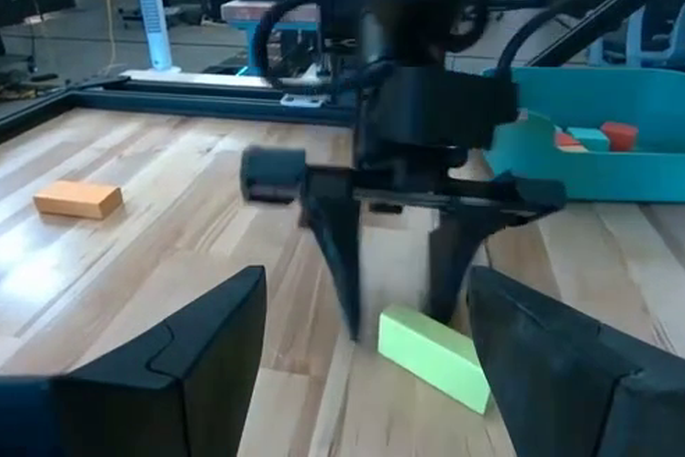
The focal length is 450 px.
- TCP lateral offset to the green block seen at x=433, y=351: right 3.9 cm
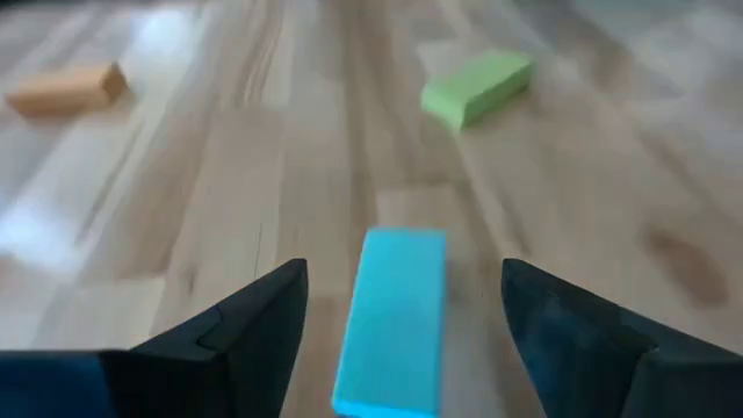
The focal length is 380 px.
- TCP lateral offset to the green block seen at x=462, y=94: right 3.8 cm
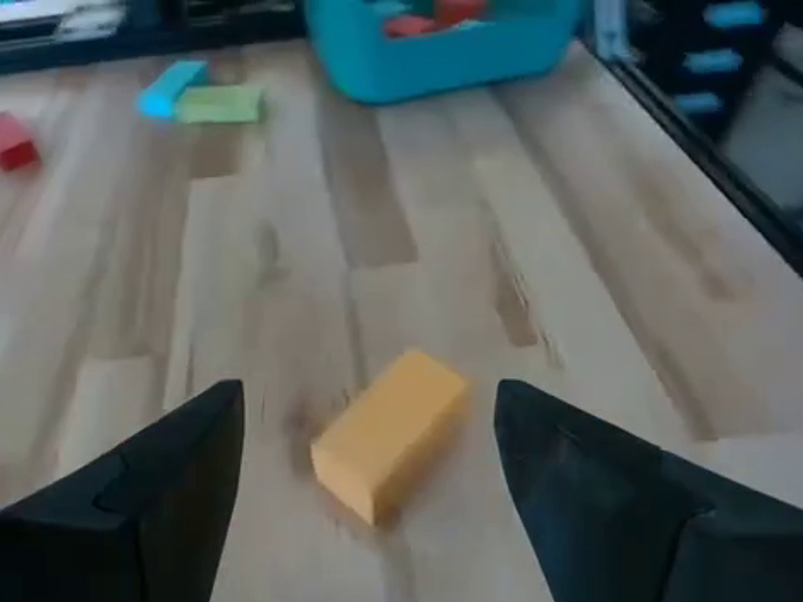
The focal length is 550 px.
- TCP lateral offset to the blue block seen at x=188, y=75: left 12.0 cm
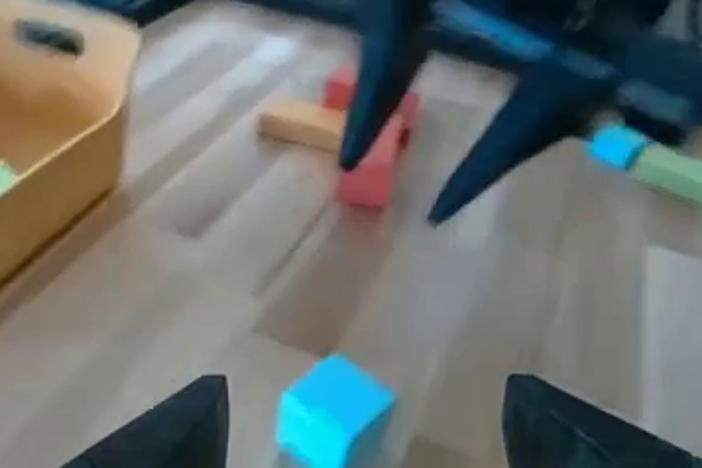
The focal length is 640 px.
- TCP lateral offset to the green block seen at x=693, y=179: right 23.3 cm
